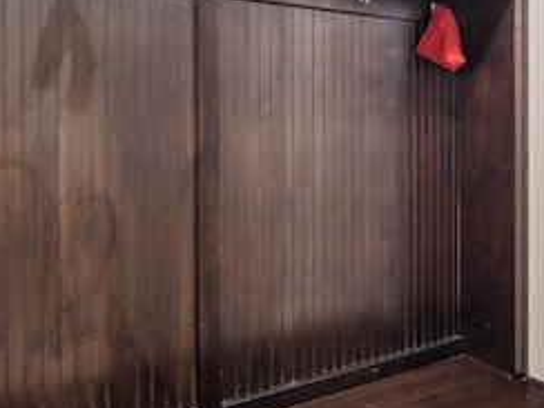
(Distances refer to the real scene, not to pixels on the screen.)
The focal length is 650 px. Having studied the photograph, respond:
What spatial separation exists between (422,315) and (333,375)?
40 cm

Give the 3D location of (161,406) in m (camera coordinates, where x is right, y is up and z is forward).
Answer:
(-0.28, -0.54, 1.89)

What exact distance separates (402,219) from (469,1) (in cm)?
82

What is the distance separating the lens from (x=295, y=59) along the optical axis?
196 centimetres

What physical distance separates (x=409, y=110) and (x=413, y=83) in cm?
10

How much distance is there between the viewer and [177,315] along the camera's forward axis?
187 cm

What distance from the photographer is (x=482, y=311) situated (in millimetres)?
2302

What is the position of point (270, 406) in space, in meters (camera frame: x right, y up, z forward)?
(0.01, -0.60, 2.04)

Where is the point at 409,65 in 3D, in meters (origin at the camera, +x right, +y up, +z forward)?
(0.48, 0.48, 2.17)

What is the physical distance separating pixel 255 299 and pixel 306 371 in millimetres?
311

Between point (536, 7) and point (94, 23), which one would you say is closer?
point (94, 23)

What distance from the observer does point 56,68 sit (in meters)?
1.68

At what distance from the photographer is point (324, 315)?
6.92ft

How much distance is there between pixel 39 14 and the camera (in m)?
1.64

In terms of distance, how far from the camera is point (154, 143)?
1799mm

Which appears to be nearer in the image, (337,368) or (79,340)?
(79,340)

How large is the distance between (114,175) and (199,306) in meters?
0.43

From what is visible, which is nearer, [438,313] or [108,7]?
[108,7]

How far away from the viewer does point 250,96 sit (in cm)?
192

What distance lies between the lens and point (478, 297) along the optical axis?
7.59ft

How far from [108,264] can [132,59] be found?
534 millimetres
